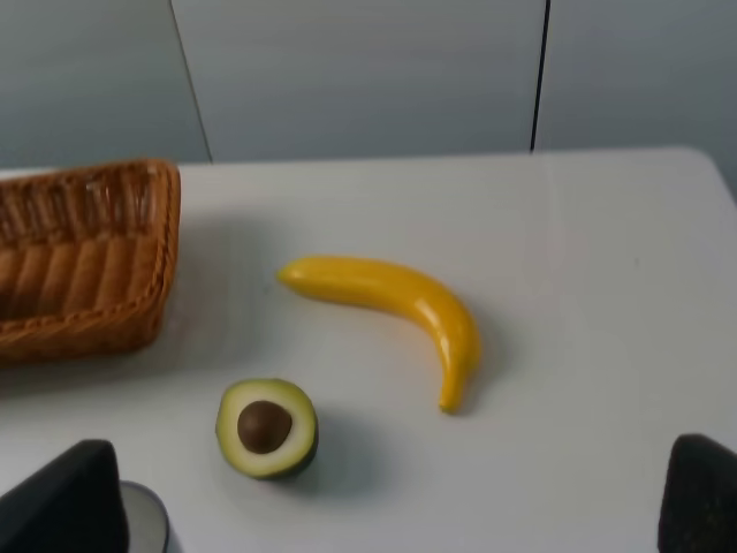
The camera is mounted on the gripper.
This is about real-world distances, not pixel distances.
Distance (the spot at pixel x=601, y=27, the spot at pixel x=521, y=241) - 28 cm
the spot at pixel x=13, y=348 distance from lens - 52 cm
Distance (the spot at pixel x=563, y=116, the spot at pixel x=13, y=348) - 62 cm
